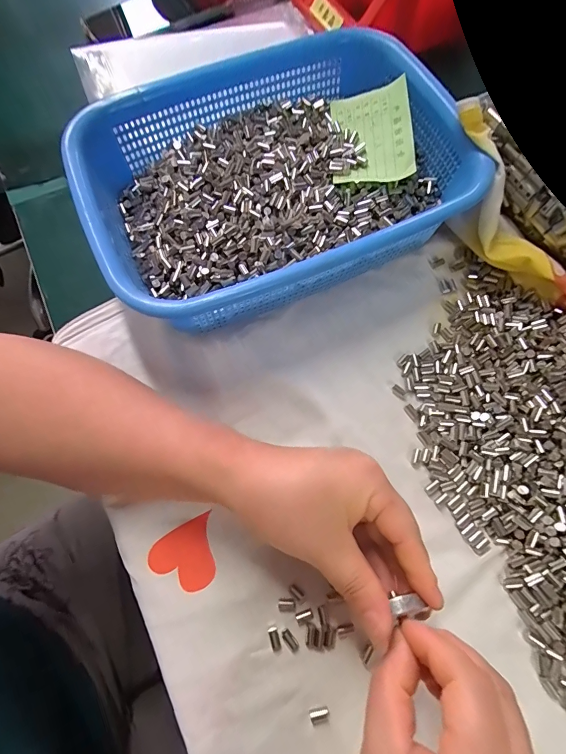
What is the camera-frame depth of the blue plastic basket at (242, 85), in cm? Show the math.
Edge pixels: (86, 240), (454, 106)
True size across the view ≈ 31.8 cm
Apparent size = √((454 - 86)² + (240 - 106)²) = 392 px
Focal length ≈ 370 px
Depth = focal length × true size / apparent size = 370 × 31.8 / 392 = 30.0 cm
